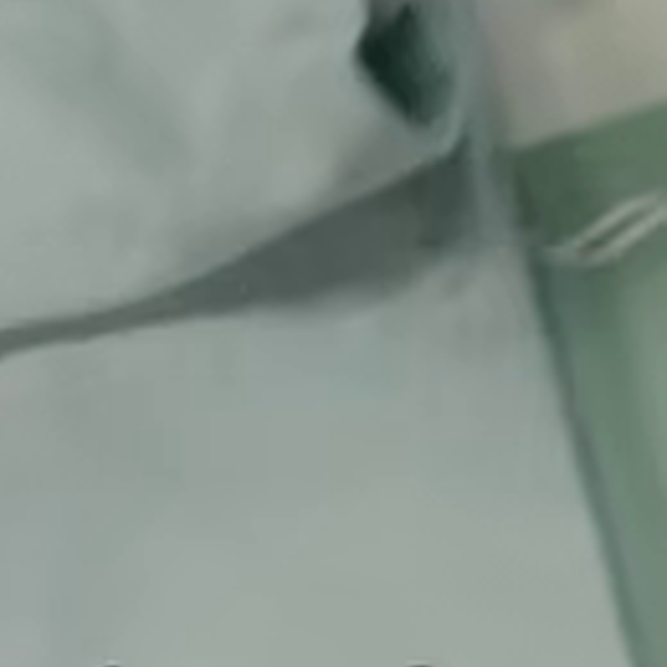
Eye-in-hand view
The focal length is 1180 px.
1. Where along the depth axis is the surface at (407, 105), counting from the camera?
About 23.3 centimetres
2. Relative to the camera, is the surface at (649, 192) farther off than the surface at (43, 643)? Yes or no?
No
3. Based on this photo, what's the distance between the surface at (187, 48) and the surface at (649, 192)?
About 10.3 centimetres
